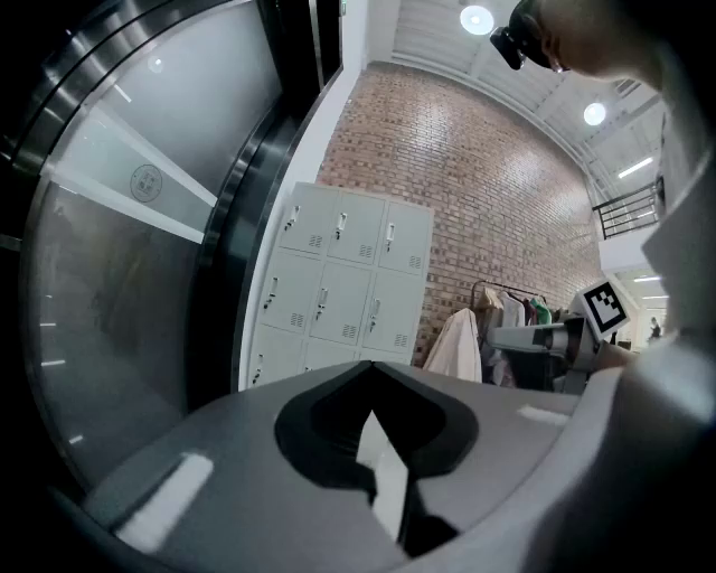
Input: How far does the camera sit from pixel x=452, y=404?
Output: About 0.05 meters.
